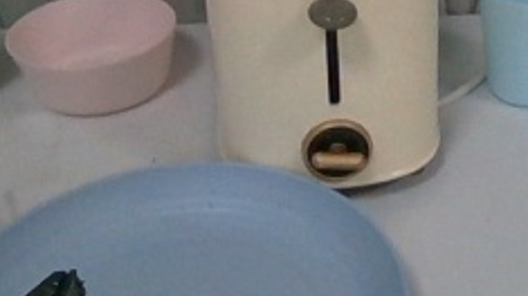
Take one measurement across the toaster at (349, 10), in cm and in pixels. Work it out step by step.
Actual size ~ 12.7 cm
Edges: (208, 12), (437, 9)
Size in pixels = sqrt((437 - 208)**2 + (12 - 9)**2) = 229 px
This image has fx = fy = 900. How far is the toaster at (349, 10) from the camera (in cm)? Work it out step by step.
Depth = focal length * actual size / size in pixels = 900 * 12.7 / 229 = 49.9 cm
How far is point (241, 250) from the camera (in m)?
0.49
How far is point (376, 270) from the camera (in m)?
0.45
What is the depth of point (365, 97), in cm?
49.8
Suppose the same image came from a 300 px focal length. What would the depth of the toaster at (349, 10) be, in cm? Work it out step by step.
Depth = focal length * actual size / size in pixels = 300 * 12.7 / 229 = 16.6 cm
